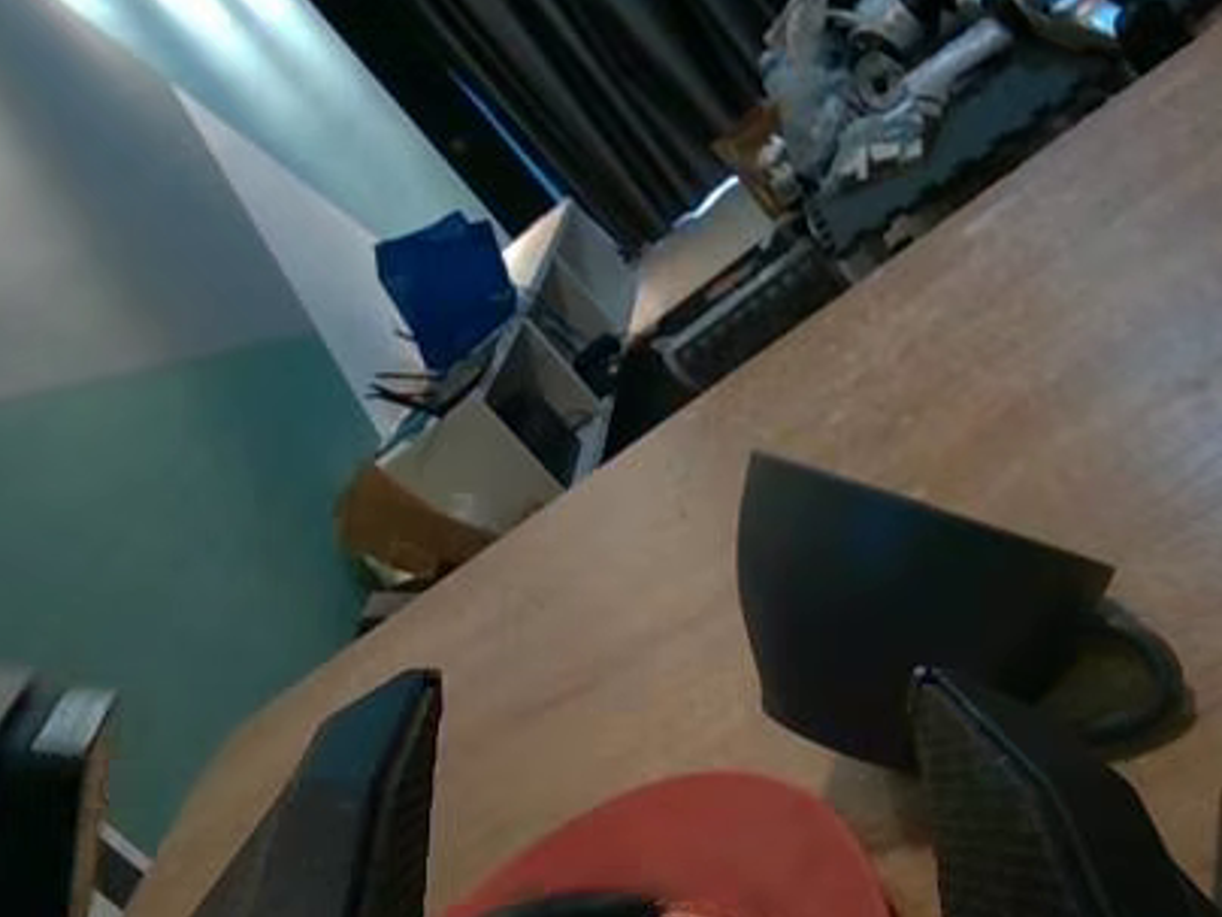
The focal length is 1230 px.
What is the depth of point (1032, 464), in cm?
38.4
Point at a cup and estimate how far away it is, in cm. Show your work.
Location: (896, 615)
Endpoints: (738, 583), (1174, 718)
Size in pixels = √((1174 − 738)² + (718 − 583)²) = 456 px
Actual size ≈ 10.2 cm
Distance = focal length × actual size ÷ size in pixels = 1230 × 10.2 ÷ 456 = 27.5 cm
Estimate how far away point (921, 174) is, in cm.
144.3
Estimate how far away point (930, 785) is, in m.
0.105
